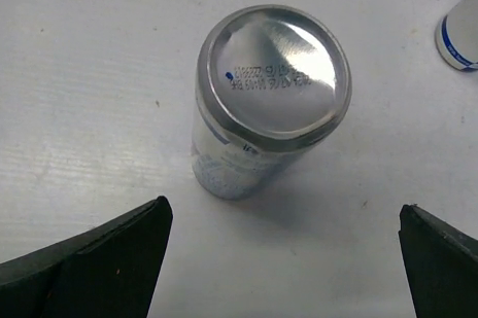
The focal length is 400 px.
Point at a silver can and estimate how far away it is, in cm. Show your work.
Location: (274, 76)
Edge pixels: (196, 98), (346, 109)
Span in pixels = √((346 − 196)² + (109 − 98)²) = 150 px
True span ≈ 4.8 cm
Depth = focal length × true span / span in pixels = 400 × 4.8 / 150 = 12.8 cm
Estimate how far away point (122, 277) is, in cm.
11.0
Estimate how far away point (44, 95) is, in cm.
23.4
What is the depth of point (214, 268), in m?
0.239
